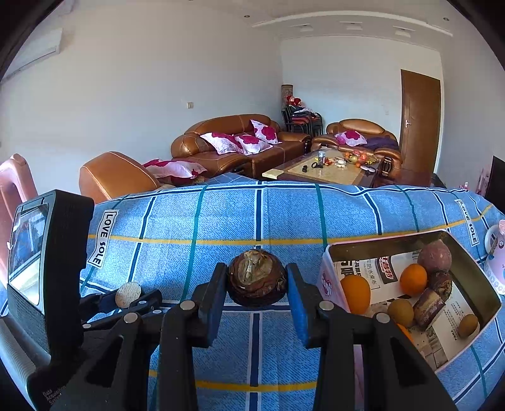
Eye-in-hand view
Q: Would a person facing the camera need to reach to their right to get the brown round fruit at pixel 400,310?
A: no
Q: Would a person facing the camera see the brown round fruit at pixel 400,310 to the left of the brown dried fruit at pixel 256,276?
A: yes
